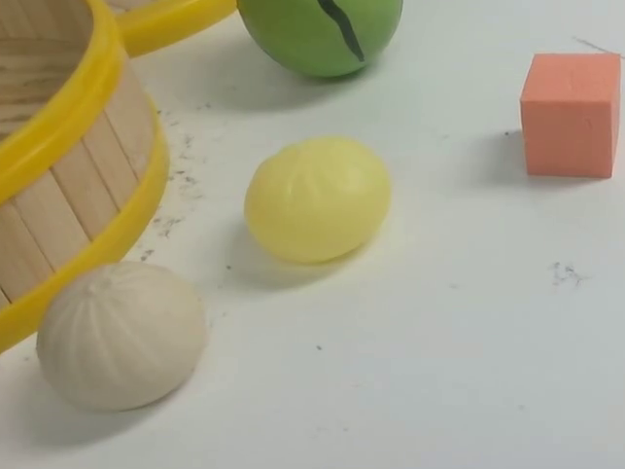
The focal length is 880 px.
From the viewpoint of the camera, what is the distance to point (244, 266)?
34.4 centimetres

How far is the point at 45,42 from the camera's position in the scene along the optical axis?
44.7cm

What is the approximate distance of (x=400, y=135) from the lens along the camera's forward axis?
382mm

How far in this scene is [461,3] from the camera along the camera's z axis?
457 millimetres

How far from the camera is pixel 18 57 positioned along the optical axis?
0.450 m

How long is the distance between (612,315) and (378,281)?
0.085 metres

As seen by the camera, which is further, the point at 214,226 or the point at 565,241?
the point at 214,226

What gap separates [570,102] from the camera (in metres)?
0.308

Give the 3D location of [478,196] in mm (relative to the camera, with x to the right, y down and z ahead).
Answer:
(64, -15, 337)

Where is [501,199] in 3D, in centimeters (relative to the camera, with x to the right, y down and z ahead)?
(7.2, -1.4, 33.2)

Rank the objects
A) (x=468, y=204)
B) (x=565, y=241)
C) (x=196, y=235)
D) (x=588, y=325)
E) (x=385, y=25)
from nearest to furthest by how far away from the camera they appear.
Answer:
(x=588, y=325) < (x=565, y=241) < (x=468, y=204) < (x=196, y=235) < (x=385, y=25)

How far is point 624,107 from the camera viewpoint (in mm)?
355

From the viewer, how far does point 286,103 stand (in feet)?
1.398

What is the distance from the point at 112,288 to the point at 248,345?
0.050 meters

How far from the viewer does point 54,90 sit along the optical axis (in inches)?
16.36

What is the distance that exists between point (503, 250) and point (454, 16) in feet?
0.598

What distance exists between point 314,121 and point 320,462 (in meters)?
0.187

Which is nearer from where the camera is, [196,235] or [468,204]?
[468,204]

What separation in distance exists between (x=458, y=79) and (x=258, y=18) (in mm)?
92

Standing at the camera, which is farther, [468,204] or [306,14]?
[306,14]

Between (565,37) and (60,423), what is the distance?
274mm

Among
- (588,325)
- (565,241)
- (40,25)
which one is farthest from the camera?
(40,25)

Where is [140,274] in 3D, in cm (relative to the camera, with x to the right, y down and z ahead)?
(-5.5, 1.3, 29.7)
